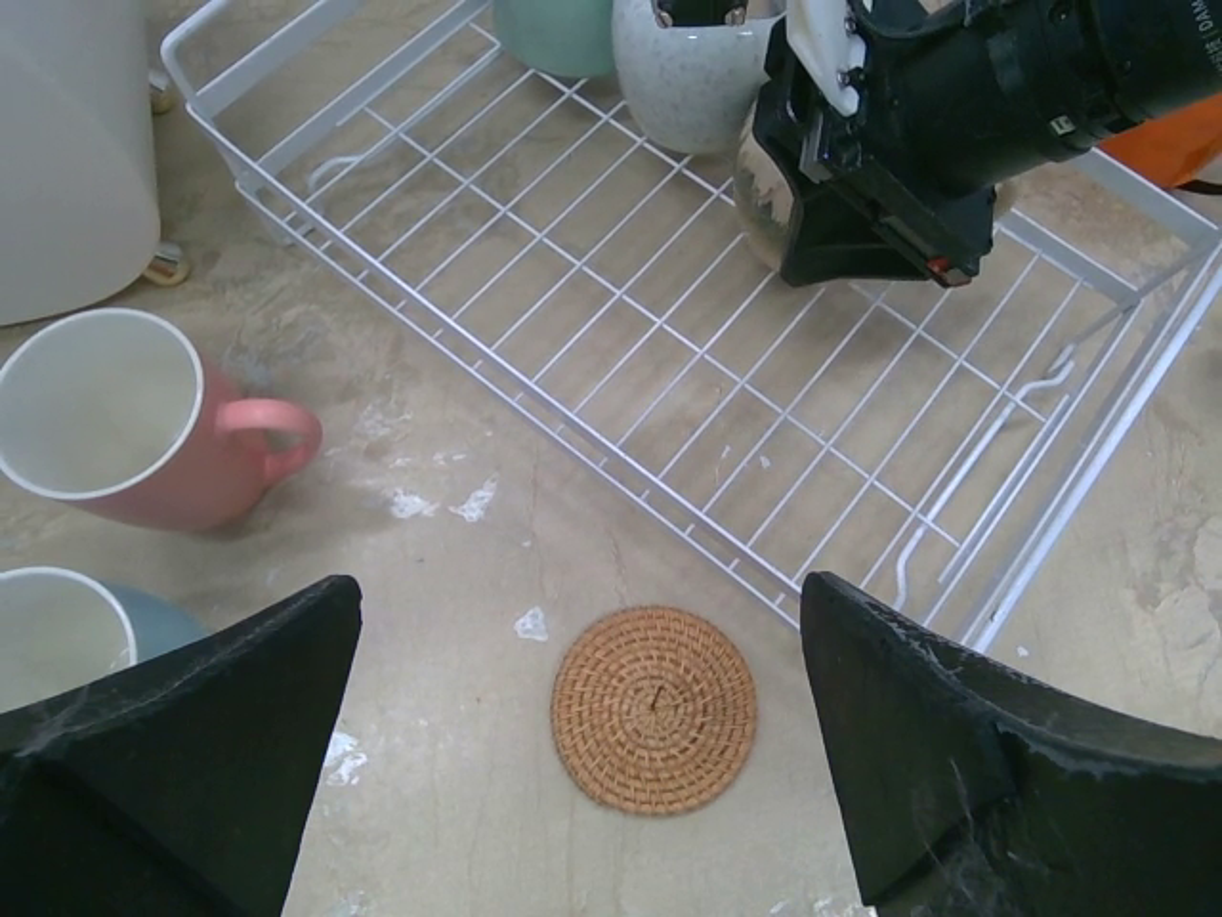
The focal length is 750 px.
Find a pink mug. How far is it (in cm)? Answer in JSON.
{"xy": [125, 428], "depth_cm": 35.1}
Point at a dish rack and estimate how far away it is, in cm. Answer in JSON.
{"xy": [905, 438], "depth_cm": 41.4}
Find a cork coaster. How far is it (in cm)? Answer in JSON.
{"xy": [655, 692], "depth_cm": 36.2}
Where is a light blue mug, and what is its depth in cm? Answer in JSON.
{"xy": [73, 629], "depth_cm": 31.7}
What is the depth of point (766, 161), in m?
0.323
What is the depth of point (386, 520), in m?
0.386
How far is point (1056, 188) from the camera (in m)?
0.473
